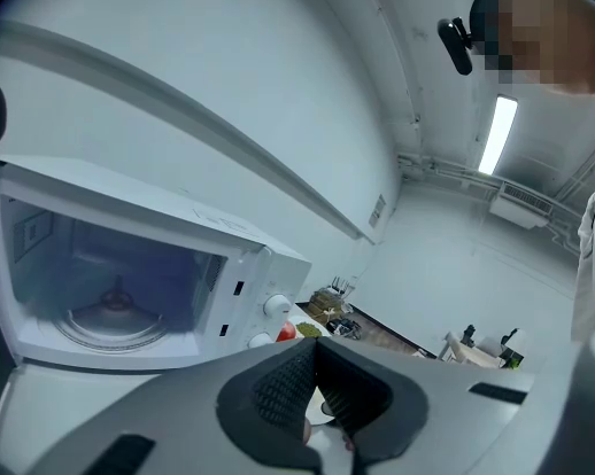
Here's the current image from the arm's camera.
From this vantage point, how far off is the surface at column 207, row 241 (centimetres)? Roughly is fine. Roughly 20 centimetres.
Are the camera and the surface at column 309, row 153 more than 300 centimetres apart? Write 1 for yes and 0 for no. 0
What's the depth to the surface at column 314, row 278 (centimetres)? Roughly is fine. Roughly 243 centimetres.
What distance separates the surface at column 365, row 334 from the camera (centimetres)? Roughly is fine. Roughly 237 centimetres.
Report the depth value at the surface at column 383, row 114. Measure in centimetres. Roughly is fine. Roughly 199 centimetres.
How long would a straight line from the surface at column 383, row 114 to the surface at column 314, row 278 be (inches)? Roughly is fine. Roughly 100 inches.
